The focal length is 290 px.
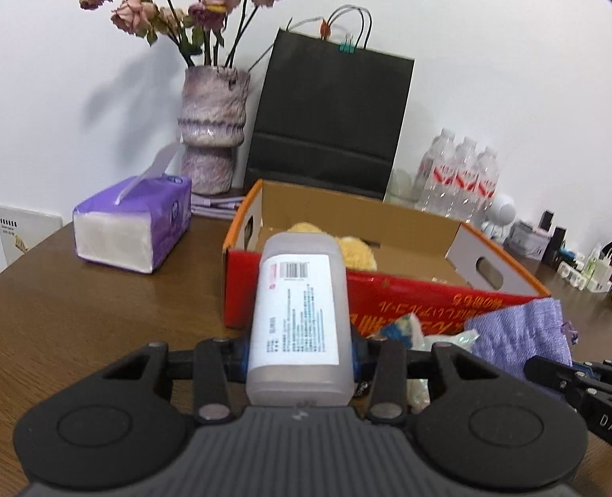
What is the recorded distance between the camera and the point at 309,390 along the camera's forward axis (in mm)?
95

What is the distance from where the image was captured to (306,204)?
41.7cm

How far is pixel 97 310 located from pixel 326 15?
25.52 inches

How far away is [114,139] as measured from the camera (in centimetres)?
57.0

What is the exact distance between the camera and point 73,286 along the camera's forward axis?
0.218 meters

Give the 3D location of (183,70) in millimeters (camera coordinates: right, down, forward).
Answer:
(-267, -395, 522)

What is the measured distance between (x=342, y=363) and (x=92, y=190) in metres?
0.798

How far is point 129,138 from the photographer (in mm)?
573

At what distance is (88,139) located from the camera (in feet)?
1.842

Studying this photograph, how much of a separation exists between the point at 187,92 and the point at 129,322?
16.52 inches

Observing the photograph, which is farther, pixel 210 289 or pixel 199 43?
pixel 199 43

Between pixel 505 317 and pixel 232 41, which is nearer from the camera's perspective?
pixel 505 317

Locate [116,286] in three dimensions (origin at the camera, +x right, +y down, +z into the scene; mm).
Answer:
(-181, 36, 238)

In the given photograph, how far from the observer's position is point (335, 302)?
0.121 meters

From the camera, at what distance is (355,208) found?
0.423 m

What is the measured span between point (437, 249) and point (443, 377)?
423mm

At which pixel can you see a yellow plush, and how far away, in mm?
[356, 250], 291 mm

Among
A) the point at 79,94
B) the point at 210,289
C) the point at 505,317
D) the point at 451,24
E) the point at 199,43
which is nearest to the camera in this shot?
the point at 505,317
